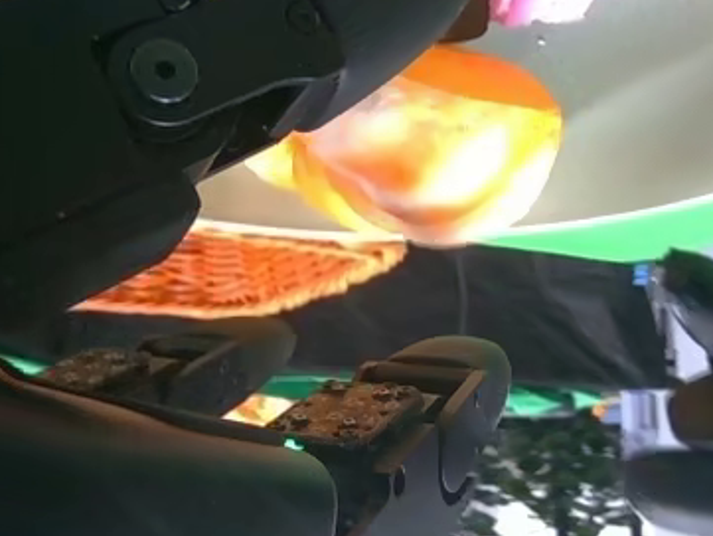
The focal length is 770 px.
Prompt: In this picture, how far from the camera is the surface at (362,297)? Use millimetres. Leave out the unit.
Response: 991

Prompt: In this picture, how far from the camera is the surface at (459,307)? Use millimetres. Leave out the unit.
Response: 1047

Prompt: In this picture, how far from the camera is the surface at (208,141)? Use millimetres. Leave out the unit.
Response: 84

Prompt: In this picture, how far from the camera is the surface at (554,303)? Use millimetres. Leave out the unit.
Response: 1107

